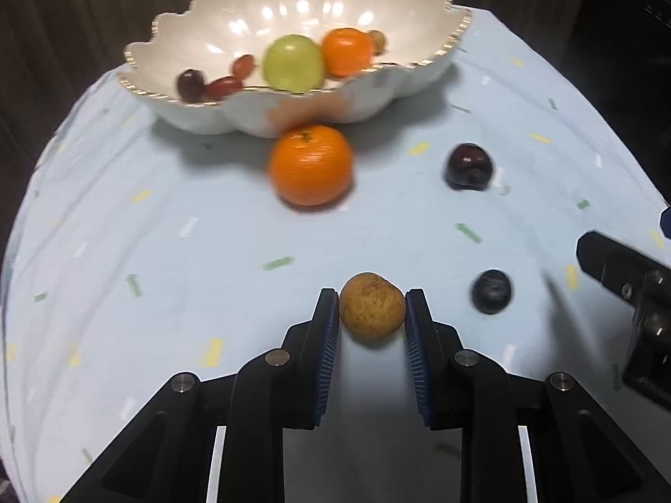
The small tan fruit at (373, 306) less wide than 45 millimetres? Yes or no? Yes.
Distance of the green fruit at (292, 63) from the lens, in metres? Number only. 0.202
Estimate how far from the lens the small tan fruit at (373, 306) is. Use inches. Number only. 4.3
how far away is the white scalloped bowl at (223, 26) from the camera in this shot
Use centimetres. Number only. 27.0
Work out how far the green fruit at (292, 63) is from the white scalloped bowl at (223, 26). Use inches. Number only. 6.2
